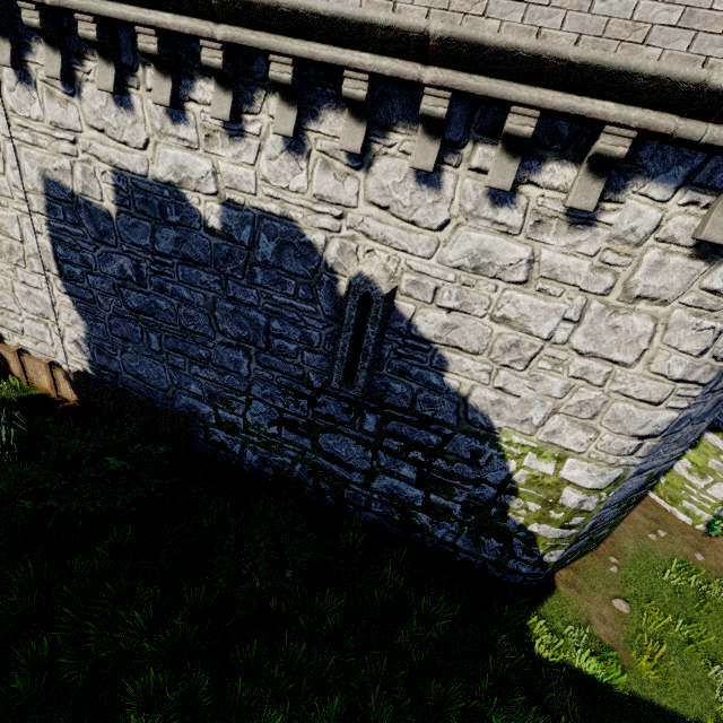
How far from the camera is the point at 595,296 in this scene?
193 inches

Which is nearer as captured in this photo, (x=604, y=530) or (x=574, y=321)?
(x=574, y=321)

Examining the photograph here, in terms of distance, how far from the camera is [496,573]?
7.83 metres

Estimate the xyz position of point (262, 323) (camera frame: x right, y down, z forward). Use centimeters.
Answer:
(-185, -71, 677)

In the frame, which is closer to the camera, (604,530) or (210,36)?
(210,36)

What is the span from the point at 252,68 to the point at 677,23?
4.76m

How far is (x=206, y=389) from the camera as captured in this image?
316 inches

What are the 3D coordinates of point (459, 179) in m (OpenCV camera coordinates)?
(1.29, -2.41, 4.78)

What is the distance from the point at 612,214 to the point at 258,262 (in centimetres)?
520

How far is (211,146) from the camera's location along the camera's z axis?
220 inches

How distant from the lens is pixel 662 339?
489 cm

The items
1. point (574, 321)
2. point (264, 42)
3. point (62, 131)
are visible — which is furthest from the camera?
point (62, 131)

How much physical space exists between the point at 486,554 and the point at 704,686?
4469 mm

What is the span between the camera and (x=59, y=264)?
770cm

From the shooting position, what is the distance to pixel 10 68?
237 inches

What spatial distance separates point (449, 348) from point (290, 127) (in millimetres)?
3943

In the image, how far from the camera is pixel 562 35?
3549mm

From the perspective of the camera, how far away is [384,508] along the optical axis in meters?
7.99

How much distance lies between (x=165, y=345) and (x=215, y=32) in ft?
18.2

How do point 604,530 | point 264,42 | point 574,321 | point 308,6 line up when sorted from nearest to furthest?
point 308,6 → point 264,42 → point 574,321 → point 604,530

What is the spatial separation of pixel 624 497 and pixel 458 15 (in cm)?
818

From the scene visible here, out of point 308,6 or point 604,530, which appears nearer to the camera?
point 308,6

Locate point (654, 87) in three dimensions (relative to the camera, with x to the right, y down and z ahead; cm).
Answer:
(286, -267, 353)
